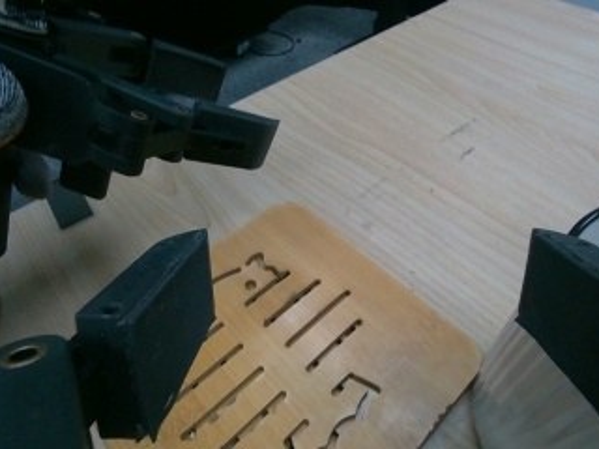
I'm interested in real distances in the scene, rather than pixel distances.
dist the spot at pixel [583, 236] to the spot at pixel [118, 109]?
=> Estimated: 15.1 centimetres.
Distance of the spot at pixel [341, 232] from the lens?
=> It's roughly 24.3 centimetres from the lens.
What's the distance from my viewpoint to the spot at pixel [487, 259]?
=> 22.3 centimetres, roughly.
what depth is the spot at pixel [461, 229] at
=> Approximately 23.8 centimetres.
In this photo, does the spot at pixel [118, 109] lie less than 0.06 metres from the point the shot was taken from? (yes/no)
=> no
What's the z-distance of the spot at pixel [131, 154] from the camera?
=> 13.6 centimetres.
